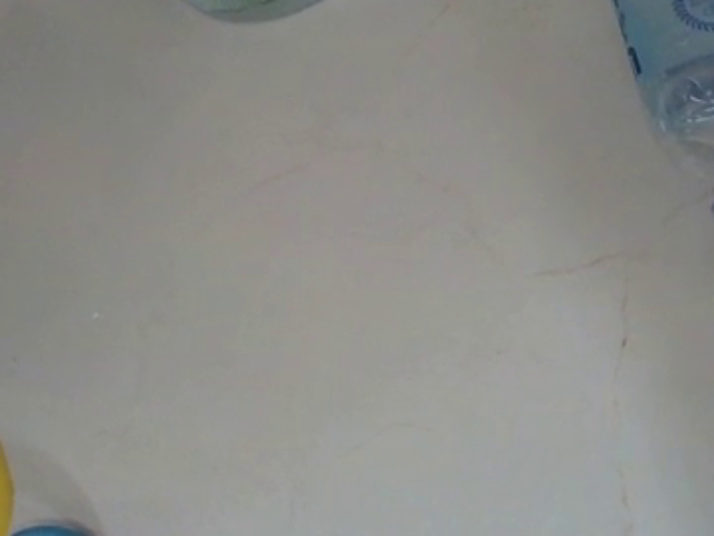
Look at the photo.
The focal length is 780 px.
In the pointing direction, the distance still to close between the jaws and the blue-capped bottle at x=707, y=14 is 20 centimetres.
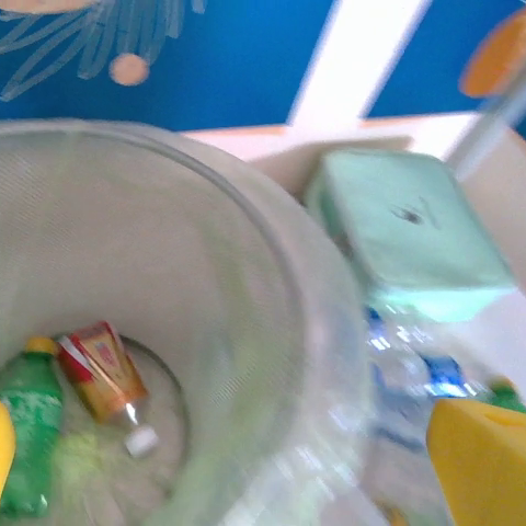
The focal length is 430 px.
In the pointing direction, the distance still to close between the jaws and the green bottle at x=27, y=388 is 24 centimetres.
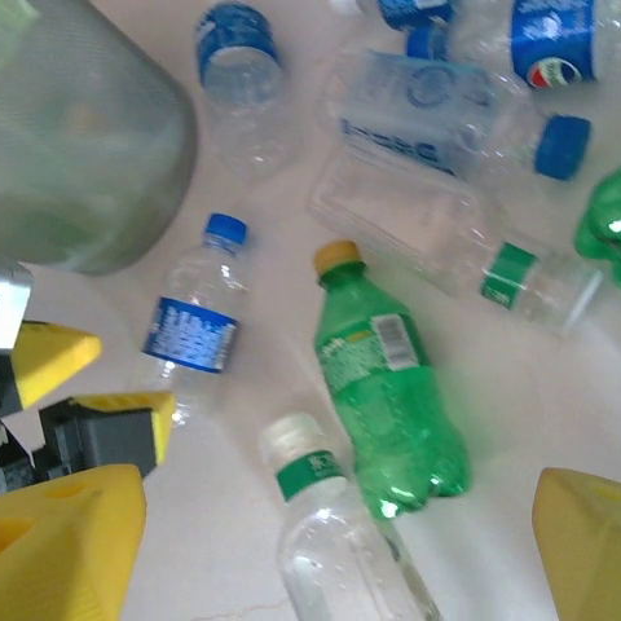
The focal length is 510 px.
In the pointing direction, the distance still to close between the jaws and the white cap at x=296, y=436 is 17 centimetres.
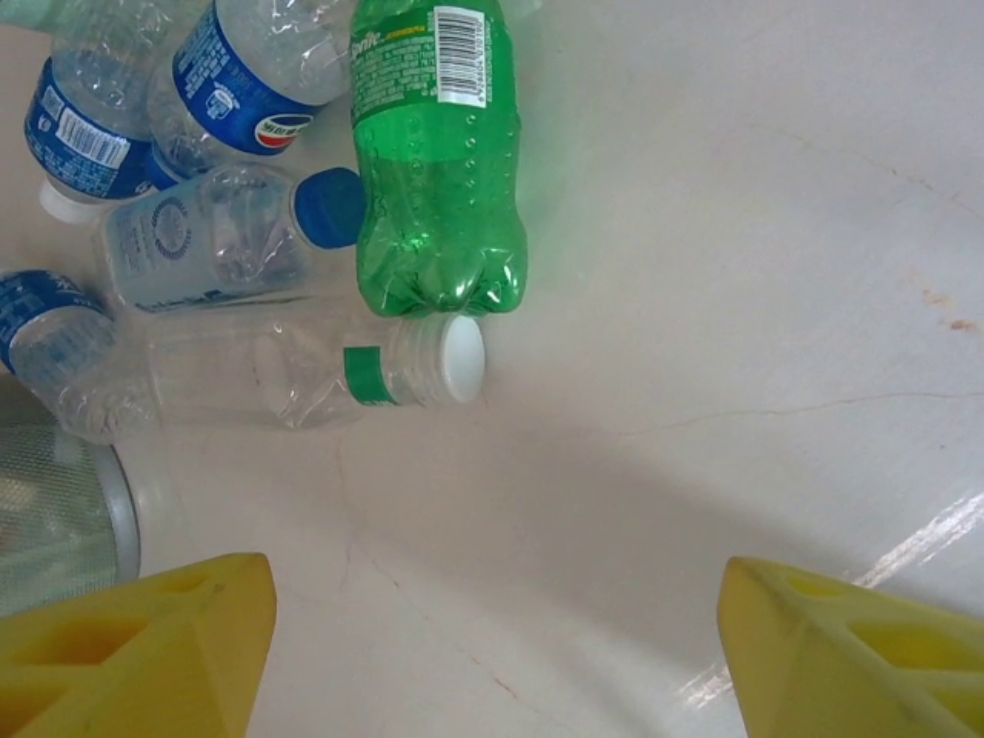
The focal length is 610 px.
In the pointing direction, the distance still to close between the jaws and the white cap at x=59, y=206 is 28 centimetres.
